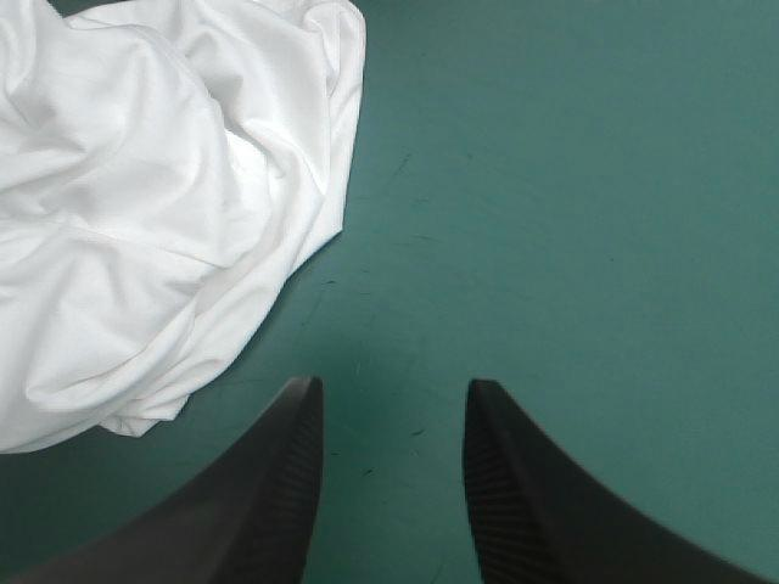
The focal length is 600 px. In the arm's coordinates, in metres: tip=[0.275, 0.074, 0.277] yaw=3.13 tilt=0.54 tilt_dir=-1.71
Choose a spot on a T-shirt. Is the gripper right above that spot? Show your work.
T-shirt: at (147, 207)
Spot straight below the gripper: (357, 390)
Error right in the picture ~ -0.101 m
Error up in the picture ~ 0.083 m
Picture right, in the arm's axes = (cos(yaw), sin(yaw)) = (cos(3.13), sin(3.13)) = (-1.000, 0.012)
Picture up, in the arm's axes = (-sin(yaw), cos(yaw)) = (-0.012, -1.000)
Move = error right * picture right + error up * picture up = -0.101 * (-1.000, 0.012) + 0.083 * (-0.012, -1.000) = (0.100, -0.084) m
New position = tip + move = (0.275, 0.074) + (0.100, -0.084) = (0.375, -0.010) m
Distance to move = sqrt(0.100**2 + (-0.084)**2) = 0.131 m
Lined up (within 0.02 m)? 0.131 >= 0.02, so no
